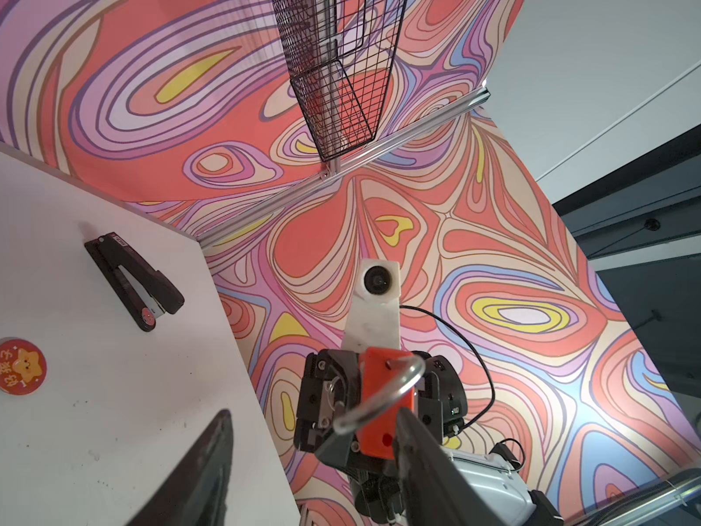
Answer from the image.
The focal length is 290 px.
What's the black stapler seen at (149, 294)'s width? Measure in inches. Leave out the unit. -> 2.4
